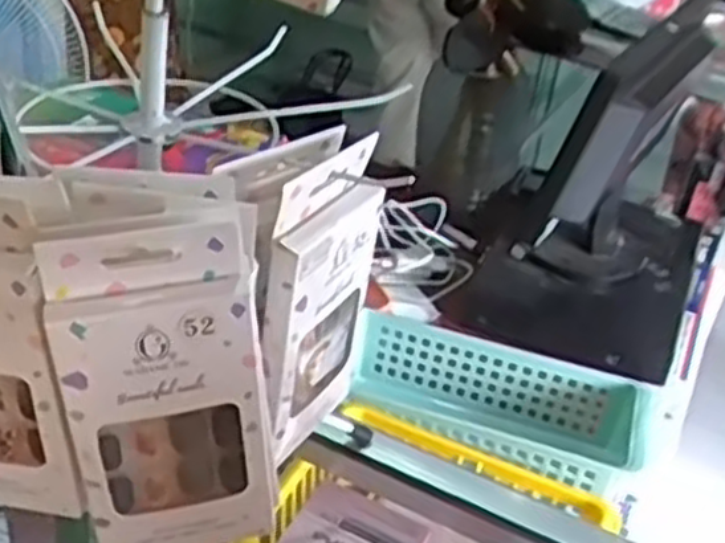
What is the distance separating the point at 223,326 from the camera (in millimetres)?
323

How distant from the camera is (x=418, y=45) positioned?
248.6 cm

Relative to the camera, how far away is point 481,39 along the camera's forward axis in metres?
1.119

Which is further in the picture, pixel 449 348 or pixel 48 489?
pixel 449 348

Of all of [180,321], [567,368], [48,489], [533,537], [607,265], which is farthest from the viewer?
[607,265]

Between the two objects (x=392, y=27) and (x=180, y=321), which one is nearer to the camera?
(x=180, y=321)

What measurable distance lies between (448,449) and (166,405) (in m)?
0.526

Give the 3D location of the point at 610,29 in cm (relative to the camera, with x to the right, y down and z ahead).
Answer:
(30.6, -29.9, 119.0)

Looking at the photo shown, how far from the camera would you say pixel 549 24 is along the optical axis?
1.139 m

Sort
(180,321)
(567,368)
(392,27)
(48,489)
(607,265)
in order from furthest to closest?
(392,27) > (607,265) > (567,368) > (48,489) > (180,321)

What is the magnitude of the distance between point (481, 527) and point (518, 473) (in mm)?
271

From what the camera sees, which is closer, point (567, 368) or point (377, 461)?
point (377, 461)

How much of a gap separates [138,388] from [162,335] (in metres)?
0.023

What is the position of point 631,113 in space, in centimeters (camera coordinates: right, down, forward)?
(24.6, -14.5, 88.3)

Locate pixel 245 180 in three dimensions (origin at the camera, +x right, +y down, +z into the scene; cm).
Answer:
(-4.6, -3.6, 37.3)

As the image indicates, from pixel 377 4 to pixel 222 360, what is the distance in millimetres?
2026

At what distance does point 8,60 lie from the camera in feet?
4.862

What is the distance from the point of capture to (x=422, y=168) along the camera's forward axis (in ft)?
4.325

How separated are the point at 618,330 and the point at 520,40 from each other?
0.373 m

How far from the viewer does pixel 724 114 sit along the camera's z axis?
1243 mm

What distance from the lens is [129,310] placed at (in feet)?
1.022

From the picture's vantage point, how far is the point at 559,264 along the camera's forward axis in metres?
1.072

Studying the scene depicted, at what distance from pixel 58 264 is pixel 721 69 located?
1.040 m
